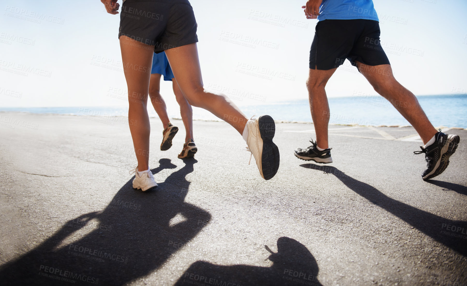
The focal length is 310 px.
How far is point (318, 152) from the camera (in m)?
2.116
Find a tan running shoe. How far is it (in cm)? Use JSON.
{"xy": [168, 137], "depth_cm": 245.9}
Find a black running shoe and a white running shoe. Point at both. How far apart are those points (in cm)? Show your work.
Black running shoe: at (438, 154), depth: about 162.1 cm
White running shoe: at (263, 145), depth: about 133.7 cm
Difference across the image: about 95.4 cm
Depth difference = 162.1 - 133.7 = 28.4 cm
Straight-line distance = sqrt(difference across the image^2 + depth difference^2) = sqrt(95.4^2 + 28.4^2) = 99.5 cm
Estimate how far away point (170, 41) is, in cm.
156.1
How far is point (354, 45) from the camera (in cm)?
193.2
